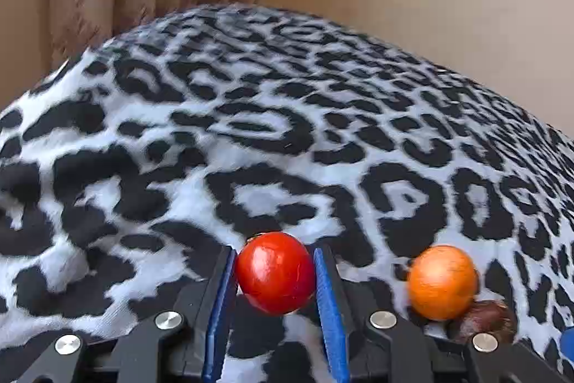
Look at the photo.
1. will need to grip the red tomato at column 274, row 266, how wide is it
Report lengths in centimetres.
approximately 2.6 cm
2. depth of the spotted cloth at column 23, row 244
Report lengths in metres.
approximately 0.128 m
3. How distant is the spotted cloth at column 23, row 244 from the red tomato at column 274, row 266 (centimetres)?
approximately 12.2 cm
